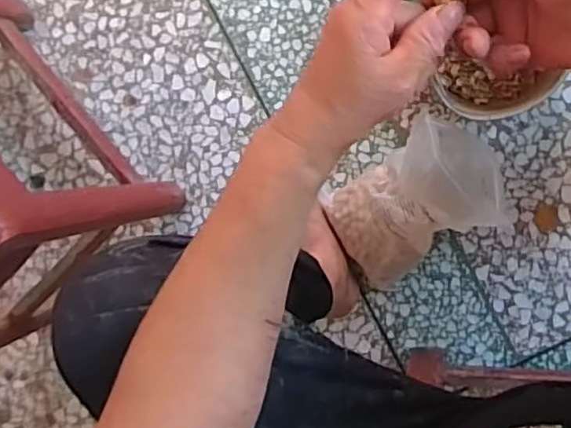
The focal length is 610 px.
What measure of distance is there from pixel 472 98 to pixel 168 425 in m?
0.542

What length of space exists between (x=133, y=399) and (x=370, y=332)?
1.684ft

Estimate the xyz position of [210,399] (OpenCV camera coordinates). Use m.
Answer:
(-0.037, 0.100, 0.355)

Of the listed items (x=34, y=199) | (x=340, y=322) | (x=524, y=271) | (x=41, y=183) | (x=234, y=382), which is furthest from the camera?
(x=41, y=183)

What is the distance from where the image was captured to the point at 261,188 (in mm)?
341

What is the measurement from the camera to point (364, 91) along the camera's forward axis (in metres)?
0.314

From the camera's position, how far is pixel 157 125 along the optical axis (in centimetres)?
88.2

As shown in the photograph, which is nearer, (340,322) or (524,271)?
(524,271)

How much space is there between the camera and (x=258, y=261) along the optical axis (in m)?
0.350

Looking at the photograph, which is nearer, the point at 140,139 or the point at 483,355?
the point at 483,355

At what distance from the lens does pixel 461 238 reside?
77.6cm

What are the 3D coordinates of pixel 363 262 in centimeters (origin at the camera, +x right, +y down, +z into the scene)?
(10.1, 6.1, 76.7)

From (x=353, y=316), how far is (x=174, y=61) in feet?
1.394

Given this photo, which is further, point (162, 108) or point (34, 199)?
point (162, 108)

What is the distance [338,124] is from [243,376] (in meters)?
0.153

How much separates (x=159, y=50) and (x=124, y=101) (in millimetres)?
86

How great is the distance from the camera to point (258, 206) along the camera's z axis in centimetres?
34.1

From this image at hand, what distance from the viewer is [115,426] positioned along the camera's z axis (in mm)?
365

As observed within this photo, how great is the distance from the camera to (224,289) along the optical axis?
35.0 centimetres

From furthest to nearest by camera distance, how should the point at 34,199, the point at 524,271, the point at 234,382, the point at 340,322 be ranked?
the point at 340,322 → the point at 524,271 → the point at 34,199 → the point at 234,382

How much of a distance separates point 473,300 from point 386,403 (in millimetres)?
361

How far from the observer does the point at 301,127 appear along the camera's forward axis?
0.327 m

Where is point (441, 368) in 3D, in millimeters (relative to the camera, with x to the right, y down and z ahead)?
(198, 193, 749)
